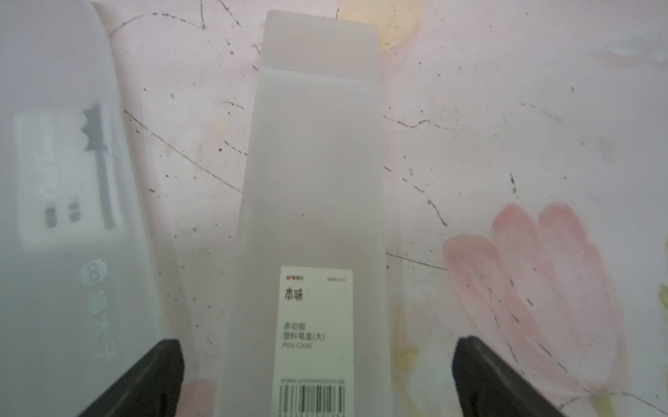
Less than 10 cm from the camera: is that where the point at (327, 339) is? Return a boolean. False
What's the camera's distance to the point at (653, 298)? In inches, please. 8.0 in
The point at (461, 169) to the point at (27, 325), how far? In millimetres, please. 234 mm
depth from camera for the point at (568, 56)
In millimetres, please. 254 mm
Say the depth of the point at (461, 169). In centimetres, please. 20.3 cm
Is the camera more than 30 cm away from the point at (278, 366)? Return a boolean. False
